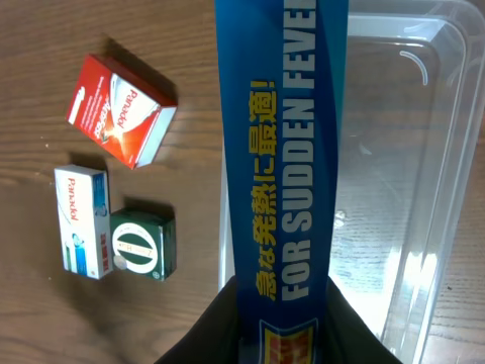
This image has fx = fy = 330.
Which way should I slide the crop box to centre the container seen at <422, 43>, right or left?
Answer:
right
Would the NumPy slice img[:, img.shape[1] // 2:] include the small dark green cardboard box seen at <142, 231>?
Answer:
no
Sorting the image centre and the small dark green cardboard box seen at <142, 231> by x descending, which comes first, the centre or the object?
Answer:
the centre
